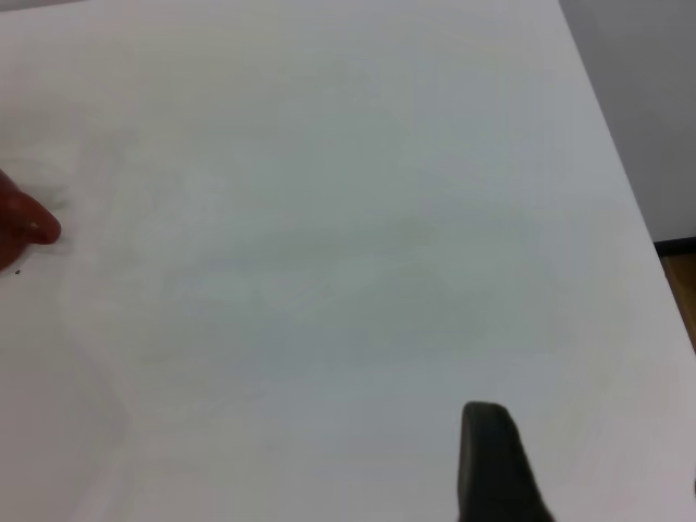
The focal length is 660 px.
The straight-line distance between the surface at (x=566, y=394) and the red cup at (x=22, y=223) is 40 cm.
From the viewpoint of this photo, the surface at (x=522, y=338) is 46 cm away.
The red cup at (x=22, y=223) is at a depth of 48 cm.
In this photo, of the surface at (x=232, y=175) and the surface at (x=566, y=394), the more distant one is the surface at (x=232, y=175).
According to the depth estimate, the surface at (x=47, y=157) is 54 cm from the camera.
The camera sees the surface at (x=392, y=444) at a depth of 42 cm.
